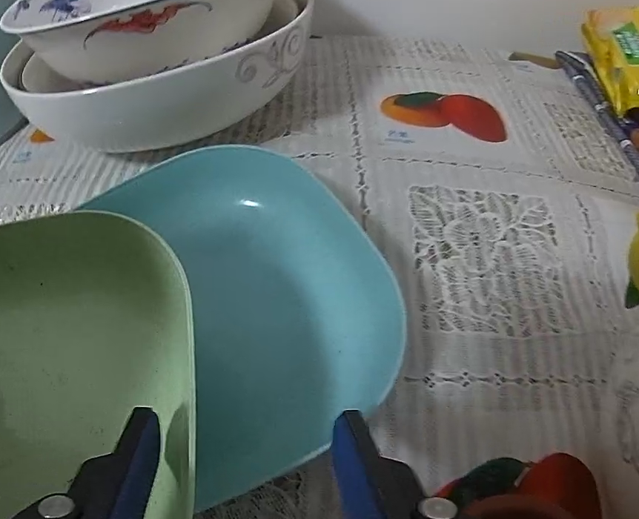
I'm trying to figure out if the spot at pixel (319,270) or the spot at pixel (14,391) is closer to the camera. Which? spot at pixel (14,391)
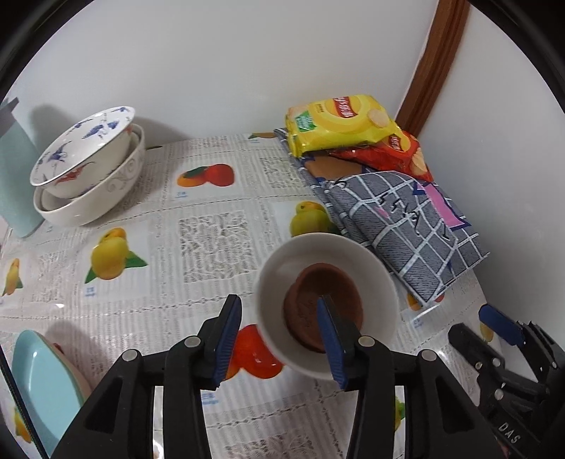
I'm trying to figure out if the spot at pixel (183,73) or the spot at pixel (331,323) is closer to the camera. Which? spot at pixel (331,323)
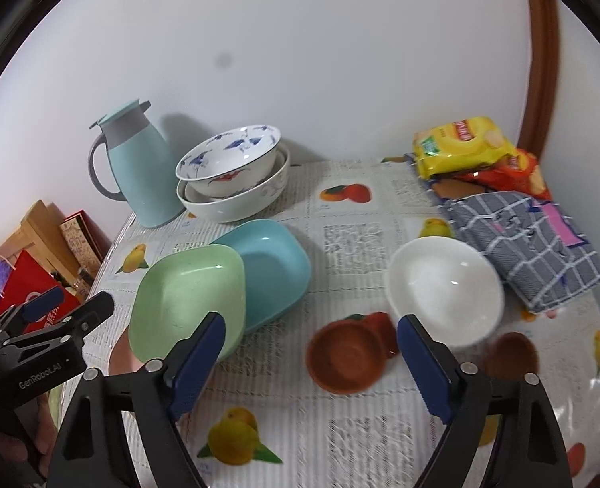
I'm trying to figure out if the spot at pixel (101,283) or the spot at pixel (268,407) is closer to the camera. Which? spot at pixel (268,407)
